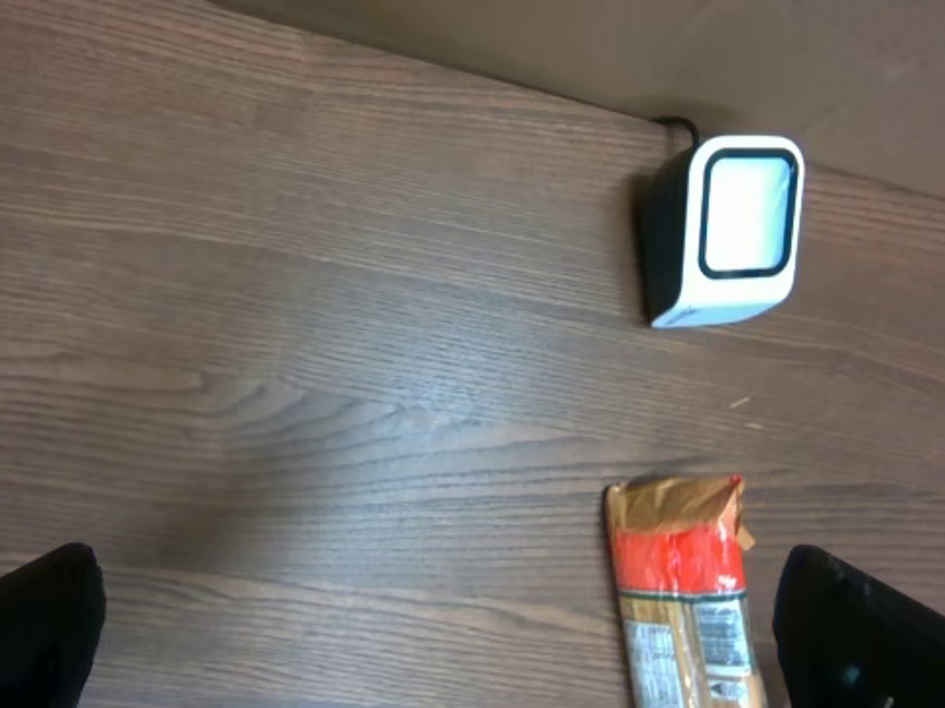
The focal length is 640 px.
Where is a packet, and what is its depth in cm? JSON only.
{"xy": [678, 533], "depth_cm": 43.6}
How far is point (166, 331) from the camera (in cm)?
41.4
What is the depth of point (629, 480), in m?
0.467
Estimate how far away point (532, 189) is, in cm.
48.1
